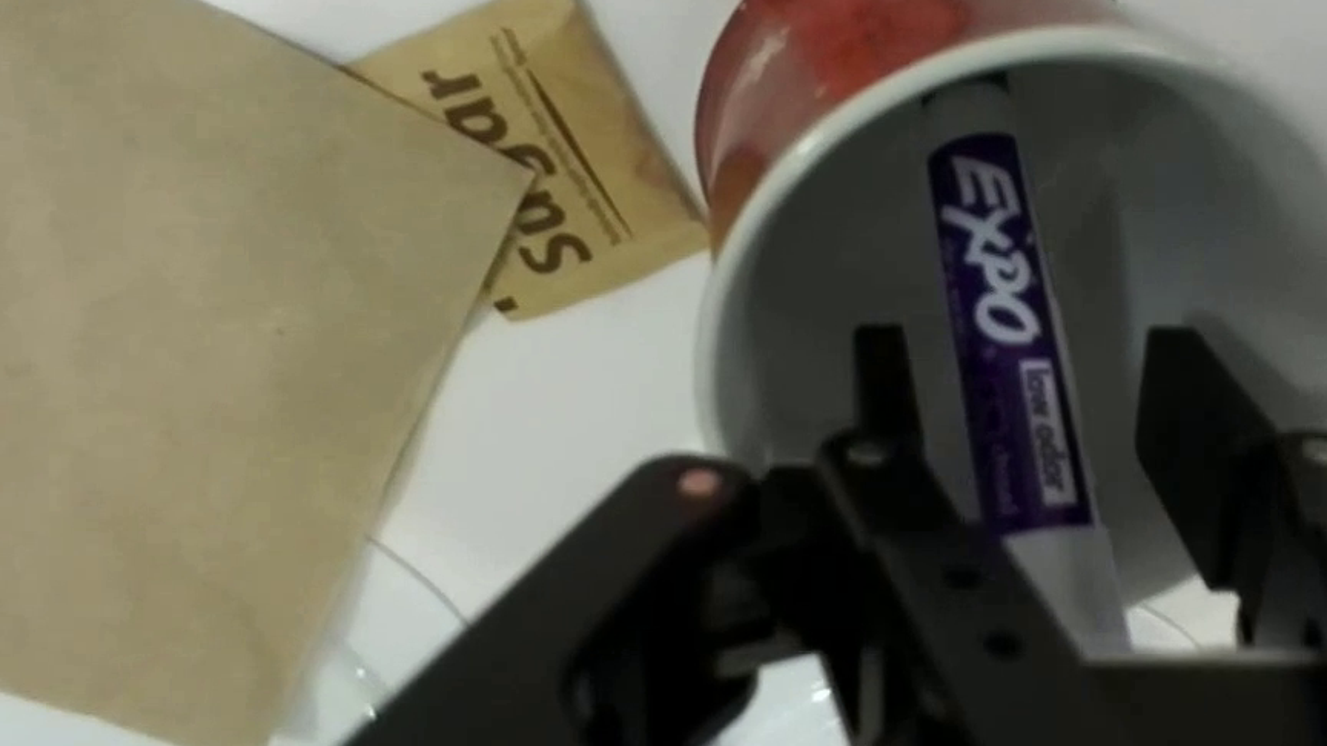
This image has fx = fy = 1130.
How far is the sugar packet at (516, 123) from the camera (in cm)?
22.5
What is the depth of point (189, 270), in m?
0.23
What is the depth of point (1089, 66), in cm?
21.1
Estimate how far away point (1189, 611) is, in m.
0.30
